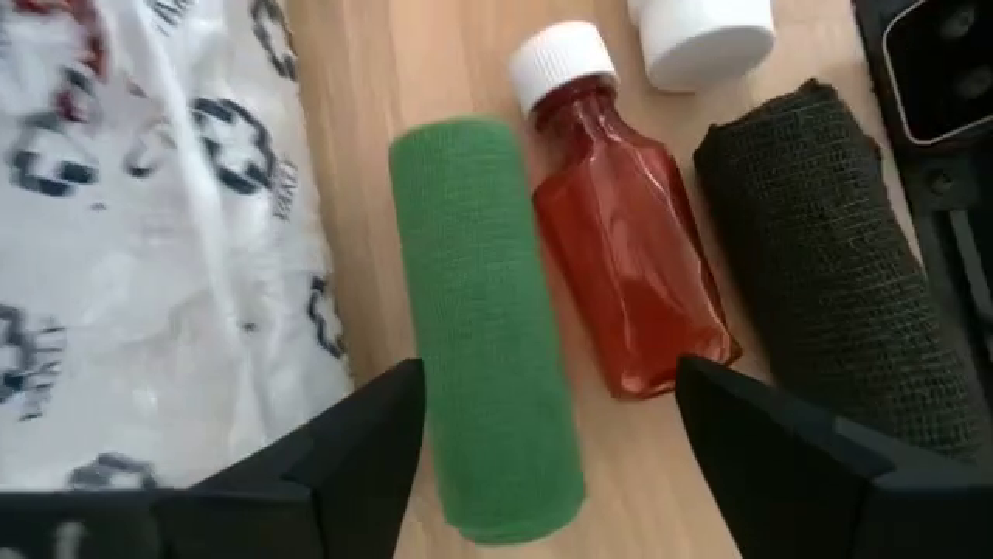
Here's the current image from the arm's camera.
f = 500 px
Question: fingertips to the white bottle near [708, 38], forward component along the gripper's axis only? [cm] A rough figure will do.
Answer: About 6 cm.

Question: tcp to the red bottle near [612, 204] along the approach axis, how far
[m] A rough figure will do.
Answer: About 0.04 m.

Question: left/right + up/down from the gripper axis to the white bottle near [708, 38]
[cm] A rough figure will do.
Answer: Right by 5 cm, up by 7 cm.

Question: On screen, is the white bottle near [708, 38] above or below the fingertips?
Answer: Above.

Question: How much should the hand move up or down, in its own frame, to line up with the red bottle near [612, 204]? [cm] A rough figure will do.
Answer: Up by 3 cm.

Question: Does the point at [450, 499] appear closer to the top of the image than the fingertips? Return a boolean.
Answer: False.

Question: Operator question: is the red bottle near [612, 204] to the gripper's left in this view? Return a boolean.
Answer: False

